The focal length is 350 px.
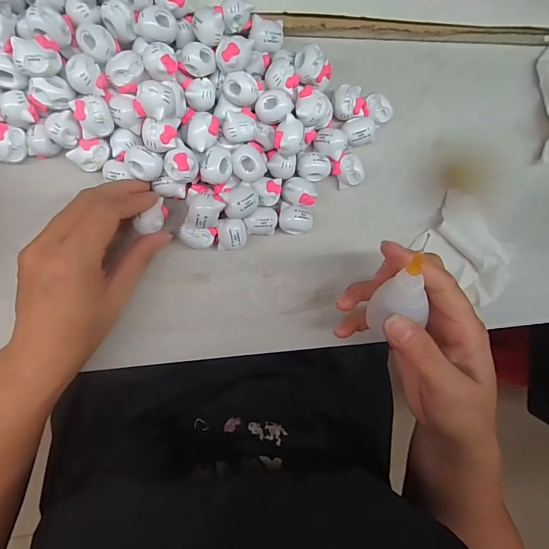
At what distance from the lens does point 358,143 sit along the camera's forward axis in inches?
10.38

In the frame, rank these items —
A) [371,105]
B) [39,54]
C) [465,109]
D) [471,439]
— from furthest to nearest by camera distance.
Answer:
[465,109]
[371,105]
[471,439]
[39,54]

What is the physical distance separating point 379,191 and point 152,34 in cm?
20.3

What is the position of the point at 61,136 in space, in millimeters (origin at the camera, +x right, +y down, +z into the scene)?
(-136, -88, 203)

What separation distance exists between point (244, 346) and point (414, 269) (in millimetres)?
136

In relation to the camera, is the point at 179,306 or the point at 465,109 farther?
the point at 465,109

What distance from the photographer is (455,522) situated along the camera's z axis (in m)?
0.27

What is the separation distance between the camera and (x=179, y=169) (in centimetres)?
21.3

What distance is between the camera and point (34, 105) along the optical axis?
20.1cm

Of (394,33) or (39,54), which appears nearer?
(39,54)

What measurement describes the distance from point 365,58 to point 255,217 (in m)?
0.16

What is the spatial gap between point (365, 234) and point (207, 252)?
128mm

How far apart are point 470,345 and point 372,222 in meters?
0.12

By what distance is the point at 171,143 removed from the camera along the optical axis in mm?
210

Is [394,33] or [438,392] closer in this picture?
[438,392]

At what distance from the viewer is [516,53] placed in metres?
0.30

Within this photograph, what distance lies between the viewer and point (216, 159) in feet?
0.72

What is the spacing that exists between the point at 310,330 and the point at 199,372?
0.11 meters

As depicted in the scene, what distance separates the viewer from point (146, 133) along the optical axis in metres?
0.20

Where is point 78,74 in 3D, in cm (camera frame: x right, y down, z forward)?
(-11.9, -12.2, 19.1)

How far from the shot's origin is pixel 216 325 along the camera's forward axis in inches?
10.26

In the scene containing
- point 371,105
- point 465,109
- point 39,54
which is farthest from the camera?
point 465,109

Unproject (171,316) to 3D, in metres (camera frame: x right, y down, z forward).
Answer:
(-0.076, 0.030, 0.253)
